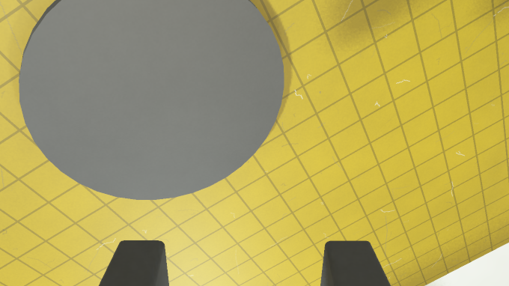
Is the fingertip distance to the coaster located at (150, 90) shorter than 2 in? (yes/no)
No
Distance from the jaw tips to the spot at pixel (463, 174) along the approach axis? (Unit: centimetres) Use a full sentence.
The fingertips would come level with the spot at pixel (463, 174) after a forward move of 12.5 cm.
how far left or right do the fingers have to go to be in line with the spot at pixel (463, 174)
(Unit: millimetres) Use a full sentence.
The left/right gap between the gripper fingers and the spot at pixel (463, 174) measures 108 mm right.
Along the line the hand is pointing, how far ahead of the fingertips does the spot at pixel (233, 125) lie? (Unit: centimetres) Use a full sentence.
Only counting the approach direction, the spot at pixel (233, 125) is forward of the fingertip plane by 8.0 cm.
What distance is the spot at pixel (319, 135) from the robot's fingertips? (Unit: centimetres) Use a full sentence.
The gap from the gripper tips to the spot at pixel (319, 135) is around 10.2 cm.
